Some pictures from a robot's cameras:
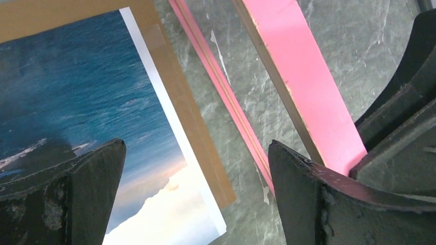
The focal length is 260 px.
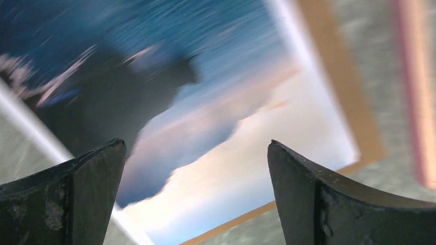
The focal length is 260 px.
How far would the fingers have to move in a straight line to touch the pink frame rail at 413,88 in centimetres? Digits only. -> 26
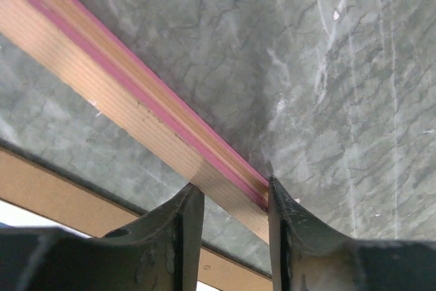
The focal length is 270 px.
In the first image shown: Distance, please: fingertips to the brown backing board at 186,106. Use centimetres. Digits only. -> 27
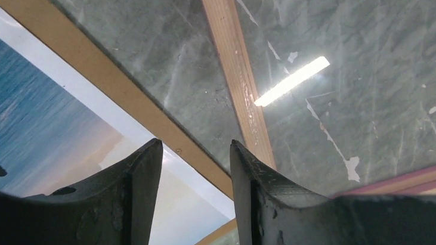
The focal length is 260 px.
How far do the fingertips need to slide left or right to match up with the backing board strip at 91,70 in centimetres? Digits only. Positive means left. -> 7
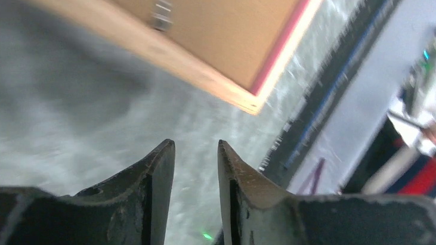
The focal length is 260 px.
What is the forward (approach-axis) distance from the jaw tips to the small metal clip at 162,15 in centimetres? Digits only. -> 5
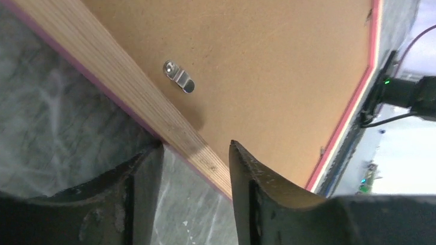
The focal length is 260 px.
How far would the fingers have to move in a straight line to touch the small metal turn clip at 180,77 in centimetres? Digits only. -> 4
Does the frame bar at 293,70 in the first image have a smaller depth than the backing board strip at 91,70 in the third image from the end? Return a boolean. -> true
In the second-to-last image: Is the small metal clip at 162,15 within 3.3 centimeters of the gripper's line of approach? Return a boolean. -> false
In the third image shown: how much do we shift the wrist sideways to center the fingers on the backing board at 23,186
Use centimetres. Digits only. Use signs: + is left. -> 11
